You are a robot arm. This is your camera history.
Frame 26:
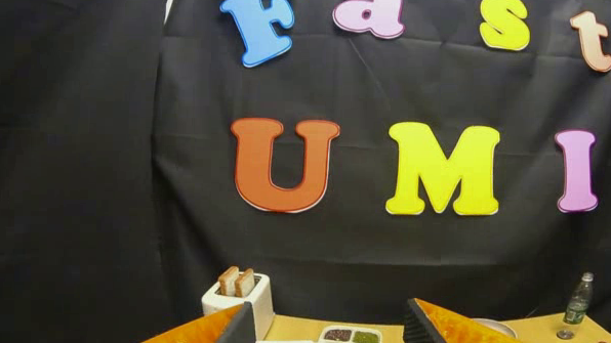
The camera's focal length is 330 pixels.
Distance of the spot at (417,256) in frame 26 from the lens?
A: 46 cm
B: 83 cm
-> B
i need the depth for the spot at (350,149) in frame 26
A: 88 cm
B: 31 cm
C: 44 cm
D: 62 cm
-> A
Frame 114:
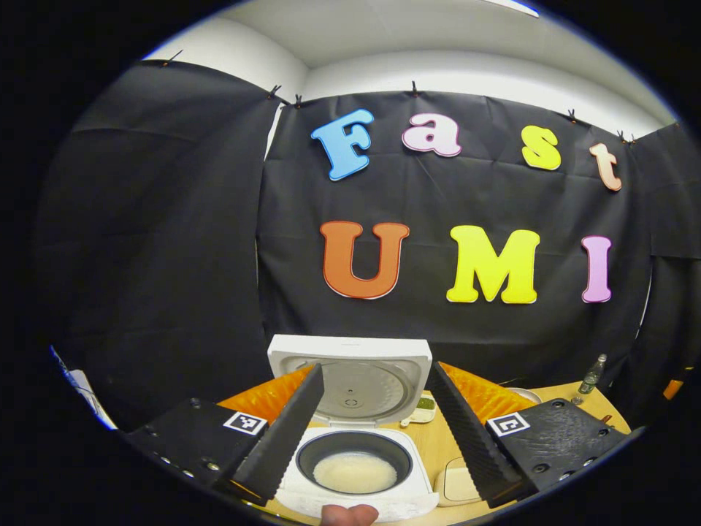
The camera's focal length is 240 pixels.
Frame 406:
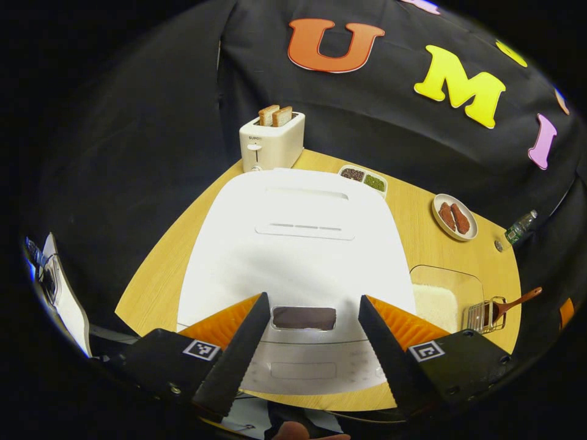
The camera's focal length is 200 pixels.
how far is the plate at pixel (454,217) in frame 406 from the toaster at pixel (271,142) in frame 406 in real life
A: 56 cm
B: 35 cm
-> A
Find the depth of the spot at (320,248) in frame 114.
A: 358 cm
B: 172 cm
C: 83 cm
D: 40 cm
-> C
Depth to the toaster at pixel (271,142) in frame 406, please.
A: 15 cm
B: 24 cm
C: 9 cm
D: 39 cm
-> D
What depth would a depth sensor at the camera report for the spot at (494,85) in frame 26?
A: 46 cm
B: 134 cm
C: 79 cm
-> C
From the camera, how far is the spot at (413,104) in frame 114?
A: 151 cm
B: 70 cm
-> B
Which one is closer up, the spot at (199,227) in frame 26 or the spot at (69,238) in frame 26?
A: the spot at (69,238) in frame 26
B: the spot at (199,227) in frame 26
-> A
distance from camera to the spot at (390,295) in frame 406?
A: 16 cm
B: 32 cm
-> A
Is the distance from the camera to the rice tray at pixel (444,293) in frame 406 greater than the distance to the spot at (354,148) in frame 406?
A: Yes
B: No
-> B
